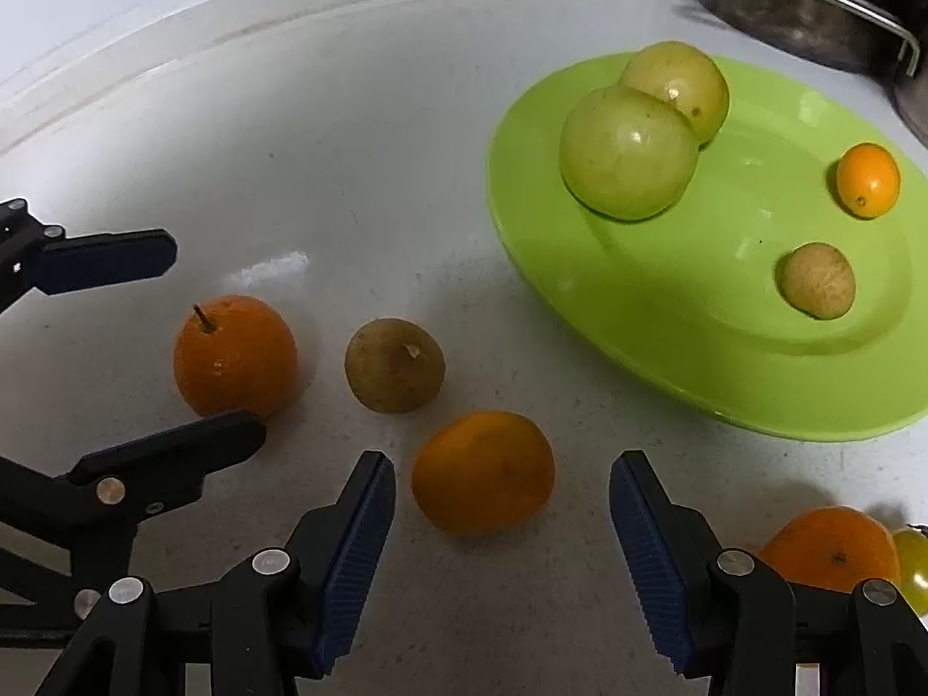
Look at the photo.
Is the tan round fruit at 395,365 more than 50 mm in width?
No.

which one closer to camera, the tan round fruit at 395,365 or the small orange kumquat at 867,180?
The tan round fruit.

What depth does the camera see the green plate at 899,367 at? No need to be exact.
14 cm.

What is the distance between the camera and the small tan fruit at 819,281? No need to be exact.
15 cm.

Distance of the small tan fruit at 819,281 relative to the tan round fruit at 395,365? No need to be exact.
14 cm.

